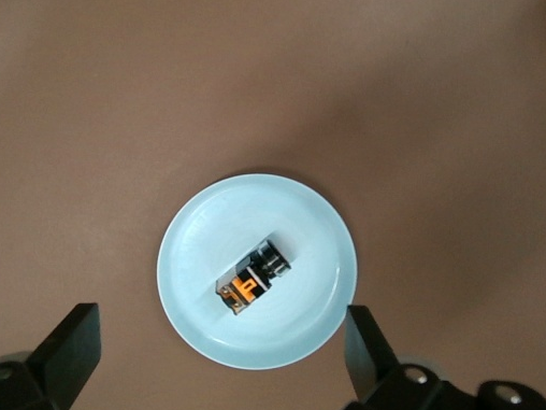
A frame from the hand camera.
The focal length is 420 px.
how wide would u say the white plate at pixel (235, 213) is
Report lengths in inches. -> roughly 7.3 in
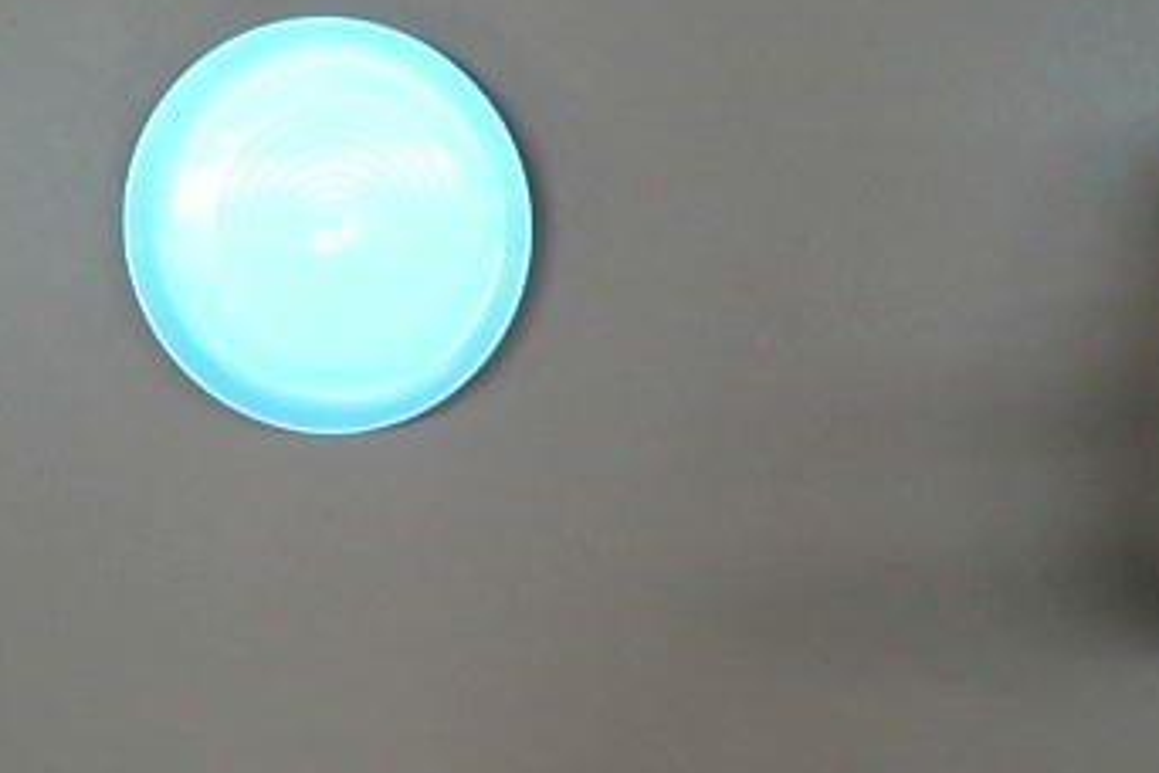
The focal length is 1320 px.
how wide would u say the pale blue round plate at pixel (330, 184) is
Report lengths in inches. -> roughly 7.3 in
